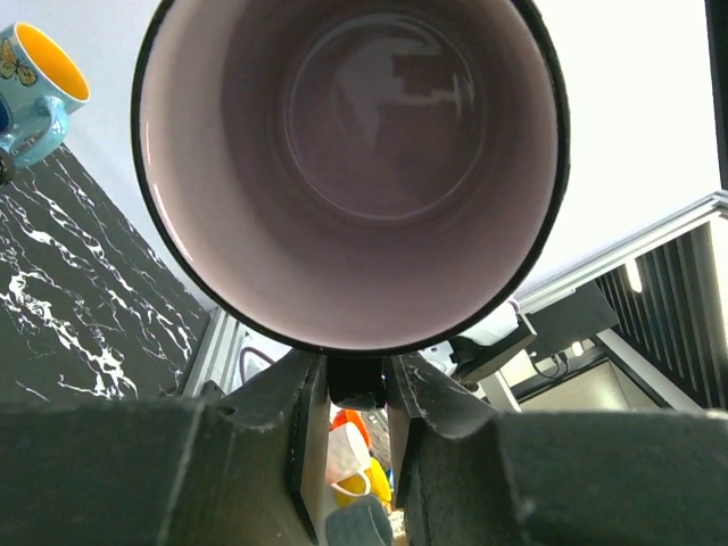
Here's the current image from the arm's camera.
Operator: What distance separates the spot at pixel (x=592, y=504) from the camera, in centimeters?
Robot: 3.0 centimeters
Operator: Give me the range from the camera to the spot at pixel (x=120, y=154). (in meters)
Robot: 0.670 meters
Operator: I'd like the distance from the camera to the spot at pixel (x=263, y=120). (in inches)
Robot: 5.0 inches
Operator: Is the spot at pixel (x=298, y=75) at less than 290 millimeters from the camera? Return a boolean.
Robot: true
